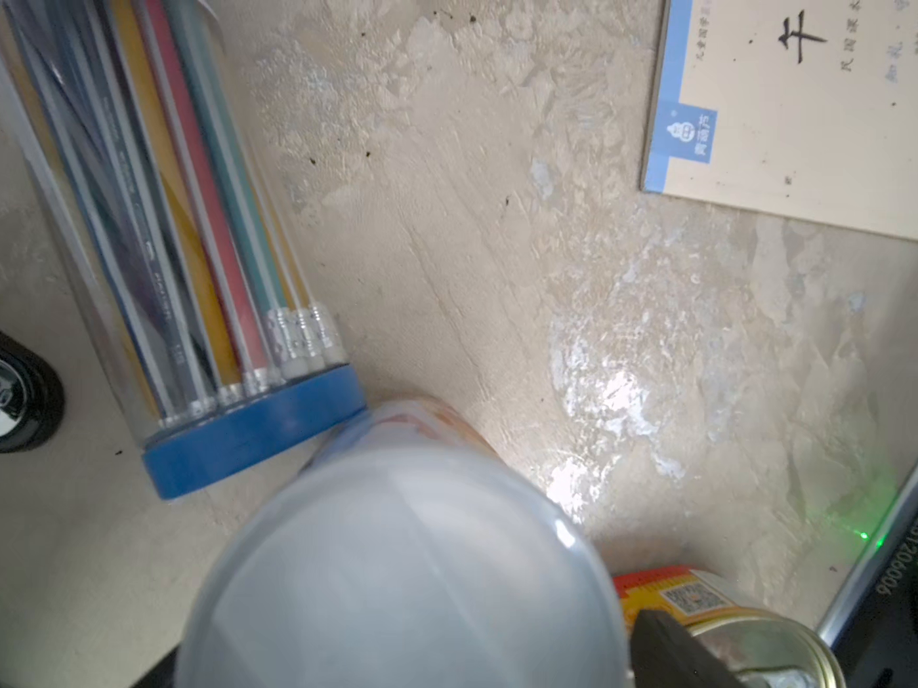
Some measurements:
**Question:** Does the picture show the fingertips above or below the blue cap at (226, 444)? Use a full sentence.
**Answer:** In the picture, the fingertips are below the blue cap at (226, 444).

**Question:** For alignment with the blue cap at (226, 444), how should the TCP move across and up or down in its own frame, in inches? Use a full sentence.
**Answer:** The sideways and vertical offset from the gripper's axis to the blue cap at (226, 444) is 2.1 inches to the left and 1.1 inches up.

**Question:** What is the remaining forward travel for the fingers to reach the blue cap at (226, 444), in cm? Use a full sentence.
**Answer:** Projected onto the approach axis, the distance from the fingertips to the blue cap at (226, 444) comes to 2.5 centimeters.

